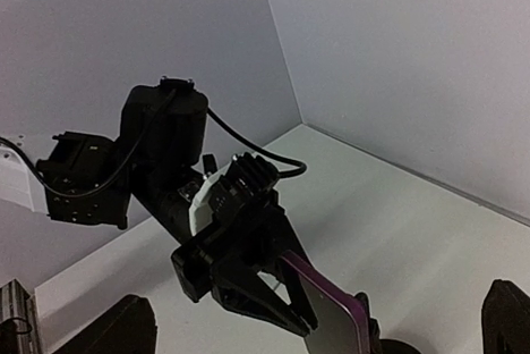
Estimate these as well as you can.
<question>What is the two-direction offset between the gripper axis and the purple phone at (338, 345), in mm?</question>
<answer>You'd move 19 mm right and 144 mm down.</answer>
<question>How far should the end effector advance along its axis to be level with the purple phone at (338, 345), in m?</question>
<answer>It's 0.078 m.</answer>
